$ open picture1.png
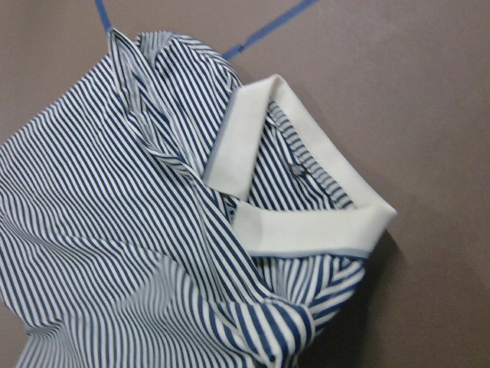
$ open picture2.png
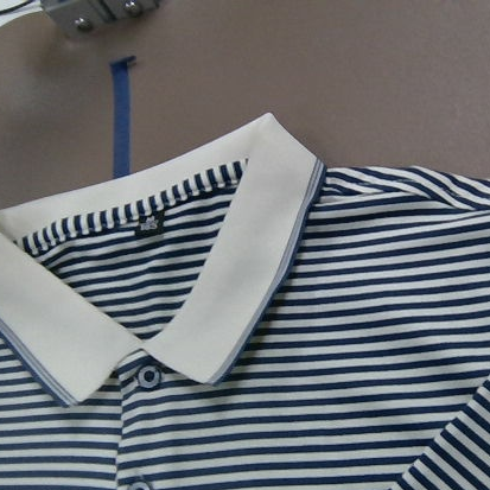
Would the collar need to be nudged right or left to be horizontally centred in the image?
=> right
